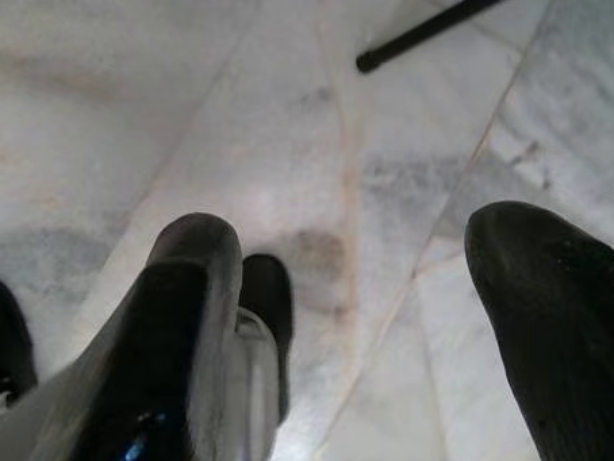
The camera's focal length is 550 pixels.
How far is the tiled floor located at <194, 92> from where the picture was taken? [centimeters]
63 cm

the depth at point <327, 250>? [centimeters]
65 cm

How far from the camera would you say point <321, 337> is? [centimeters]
64 cm

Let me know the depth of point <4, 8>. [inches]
24 in

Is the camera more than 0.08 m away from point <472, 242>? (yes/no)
yes

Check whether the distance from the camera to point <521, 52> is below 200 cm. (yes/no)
yes

